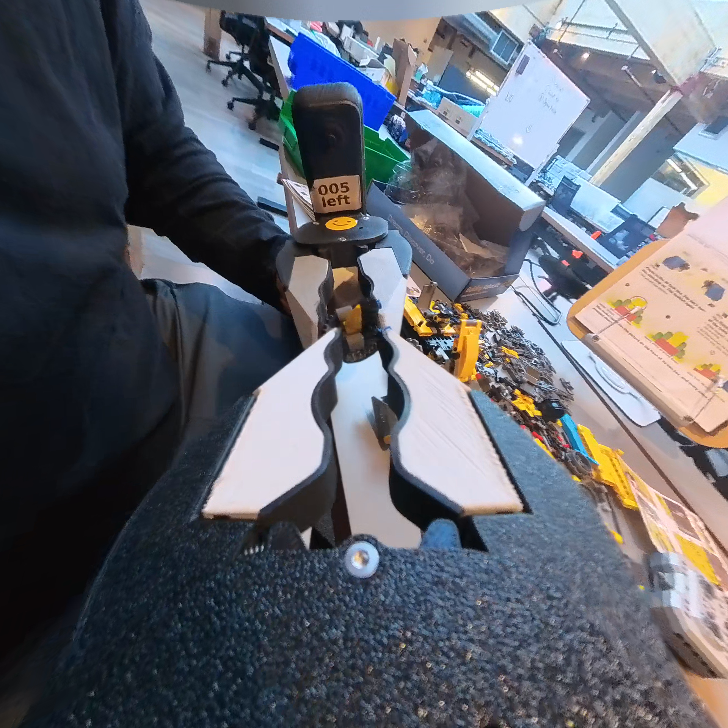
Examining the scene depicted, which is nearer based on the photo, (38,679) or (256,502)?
(256,502)

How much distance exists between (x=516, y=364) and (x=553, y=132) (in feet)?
11.860

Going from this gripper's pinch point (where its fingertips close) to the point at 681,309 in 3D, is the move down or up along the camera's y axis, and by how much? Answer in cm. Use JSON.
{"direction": "up", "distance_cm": 8.4}

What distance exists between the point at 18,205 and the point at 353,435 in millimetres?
253

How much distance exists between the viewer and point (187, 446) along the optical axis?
0.297 meters

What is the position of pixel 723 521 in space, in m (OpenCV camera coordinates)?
(0.593, 0.259, 0.504)

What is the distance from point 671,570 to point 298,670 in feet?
1.544

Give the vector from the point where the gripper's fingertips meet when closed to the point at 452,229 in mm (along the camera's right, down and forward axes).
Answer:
(177, -254, 455)

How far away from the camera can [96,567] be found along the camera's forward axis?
0.214 m

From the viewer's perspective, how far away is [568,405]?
523mm

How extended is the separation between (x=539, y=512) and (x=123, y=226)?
29.3 cm

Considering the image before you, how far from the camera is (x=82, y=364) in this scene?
176mm

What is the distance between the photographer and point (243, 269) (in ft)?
1.091

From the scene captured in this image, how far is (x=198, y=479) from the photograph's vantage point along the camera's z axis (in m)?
0.069

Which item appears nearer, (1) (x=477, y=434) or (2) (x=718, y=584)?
(1) (x=477, y=434)

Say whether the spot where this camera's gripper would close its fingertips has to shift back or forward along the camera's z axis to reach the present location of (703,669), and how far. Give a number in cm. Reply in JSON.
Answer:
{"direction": "forward", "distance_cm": 11.7}

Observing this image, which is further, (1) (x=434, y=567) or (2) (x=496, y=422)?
(2) (x=496, y=422)

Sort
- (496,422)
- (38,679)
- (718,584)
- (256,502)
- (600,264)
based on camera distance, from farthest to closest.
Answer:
(600,264)
(718,584)
(38,679)
(496,422)
(256,502)

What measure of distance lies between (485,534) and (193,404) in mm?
340

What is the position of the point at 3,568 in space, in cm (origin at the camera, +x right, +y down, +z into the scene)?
(-19.0, 10.8, 16.2)

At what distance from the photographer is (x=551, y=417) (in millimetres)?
452

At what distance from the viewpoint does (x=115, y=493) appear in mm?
212

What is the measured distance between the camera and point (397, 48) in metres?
1.470

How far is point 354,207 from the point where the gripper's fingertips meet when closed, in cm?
15.3

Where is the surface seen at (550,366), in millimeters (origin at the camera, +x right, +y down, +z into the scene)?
(350, 4, 572)

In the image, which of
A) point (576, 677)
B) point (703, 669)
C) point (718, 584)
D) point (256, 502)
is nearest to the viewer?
point (576, 677)

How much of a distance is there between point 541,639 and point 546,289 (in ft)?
8.536
